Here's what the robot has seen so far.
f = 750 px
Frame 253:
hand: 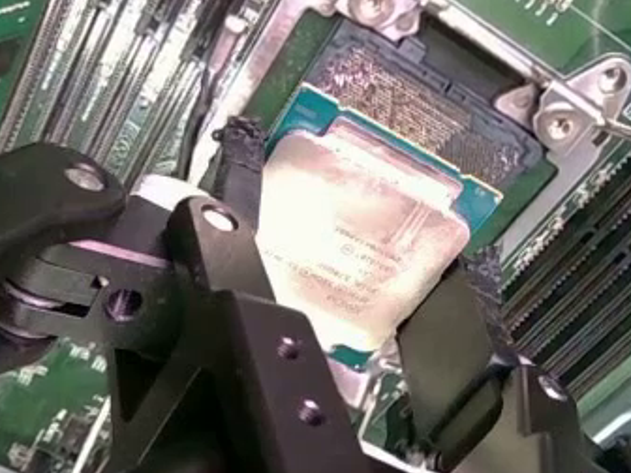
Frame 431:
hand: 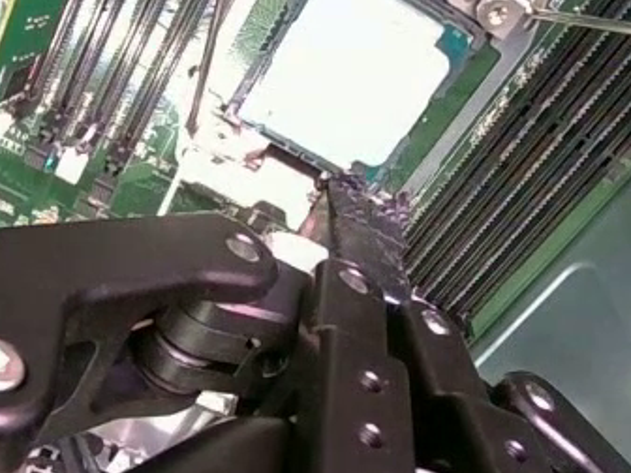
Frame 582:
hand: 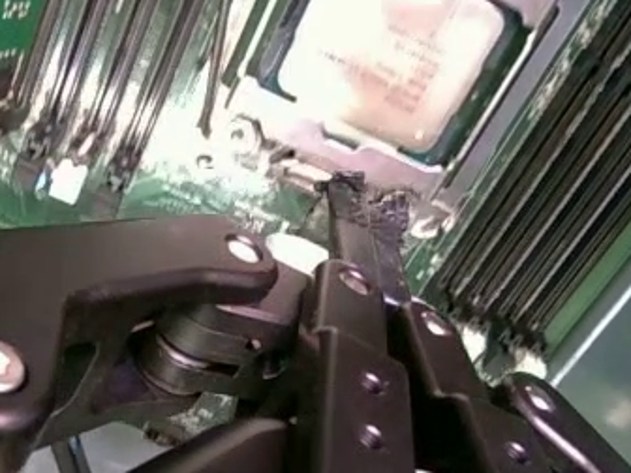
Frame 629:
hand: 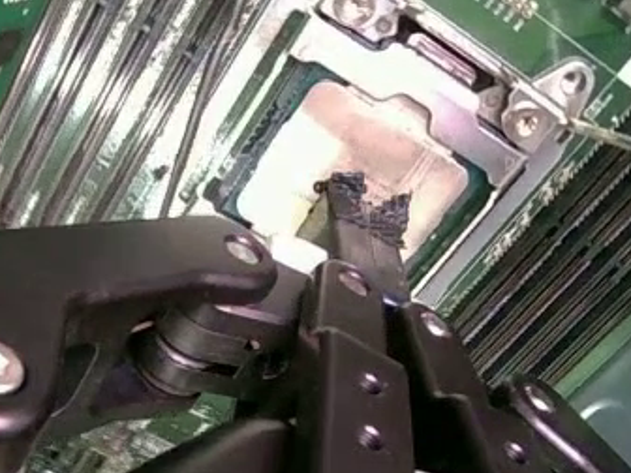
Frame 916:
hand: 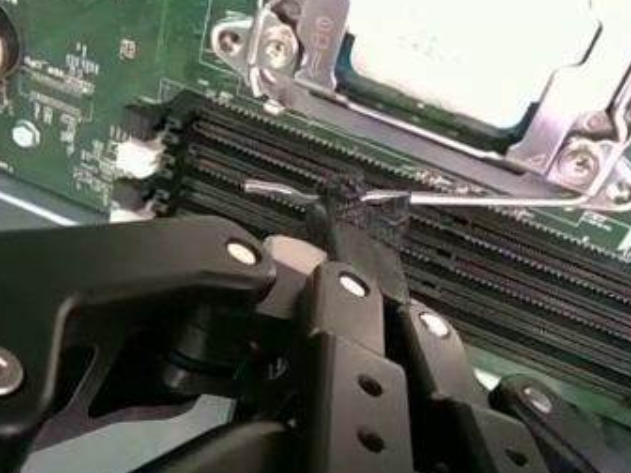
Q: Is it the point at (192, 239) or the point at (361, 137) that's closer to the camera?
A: the point at (192, 239)
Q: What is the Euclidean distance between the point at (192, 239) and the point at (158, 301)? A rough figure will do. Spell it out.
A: fifteen millimetres
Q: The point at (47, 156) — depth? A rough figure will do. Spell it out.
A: two hundred eight millimetres
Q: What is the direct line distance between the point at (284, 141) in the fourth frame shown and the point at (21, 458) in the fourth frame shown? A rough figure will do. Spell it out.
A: one hundred ten millimetres
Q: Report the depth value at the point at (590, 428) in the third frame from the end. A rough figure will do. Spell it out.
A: one hundred sixteen millimetres
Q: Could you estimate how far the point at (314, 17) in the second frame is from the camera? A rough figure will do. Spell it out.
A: two hundred millimetres
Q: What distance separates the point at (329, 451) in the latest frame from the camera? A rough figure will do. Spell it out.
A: seventy-six millimetres
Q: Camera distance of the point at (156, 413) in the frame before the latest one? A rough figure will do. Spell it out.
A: one hundred six millimetres
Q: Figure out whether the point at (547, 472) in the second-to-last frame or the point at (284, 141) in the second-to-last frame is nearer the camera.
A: the point at (547, 472) in the second-to-last frame
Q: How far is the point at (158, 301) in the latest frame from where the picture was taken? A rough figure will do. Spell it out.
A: ninety-six millimetres
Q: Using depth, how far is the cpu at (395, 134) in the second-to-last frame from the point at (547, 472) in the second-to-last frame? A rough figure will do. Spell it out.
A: ninety-one millimetres
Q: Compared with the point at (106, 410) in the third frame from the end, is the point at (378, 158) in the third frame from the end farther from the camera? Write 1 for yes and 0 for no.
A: 1
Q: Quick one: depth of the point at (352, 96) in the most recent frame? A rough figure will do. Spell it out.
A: one hundred sixty-seven millimetres
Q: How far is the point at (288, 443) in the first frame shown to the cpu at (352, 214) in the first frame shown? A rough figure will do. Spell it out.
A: seventy-eight millimetres
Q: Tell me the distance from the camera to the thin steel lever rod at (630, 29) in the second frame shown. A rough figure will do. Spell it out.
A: one hundred sixty-one millimetres
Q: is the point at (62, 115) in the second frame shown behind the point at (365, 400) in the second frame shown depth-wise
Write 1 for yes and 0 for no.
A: 1
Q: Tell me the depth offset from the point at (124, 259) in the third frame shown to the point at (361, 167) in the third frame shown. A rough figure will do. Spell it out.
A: ninety-seven millimetres
